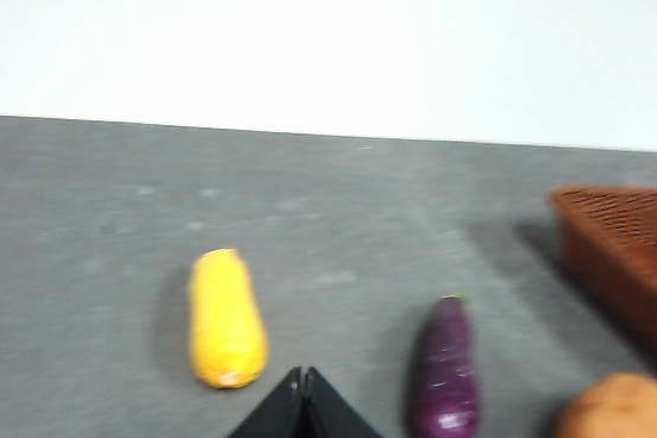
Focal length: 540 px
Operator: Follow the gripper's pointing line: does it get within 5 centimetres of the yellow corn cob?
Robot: no
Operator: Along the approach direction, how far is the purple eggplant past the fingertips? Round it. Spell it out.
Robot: fourteen centimetres
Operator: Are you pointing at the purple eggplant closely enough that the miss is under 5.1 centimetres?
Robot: no
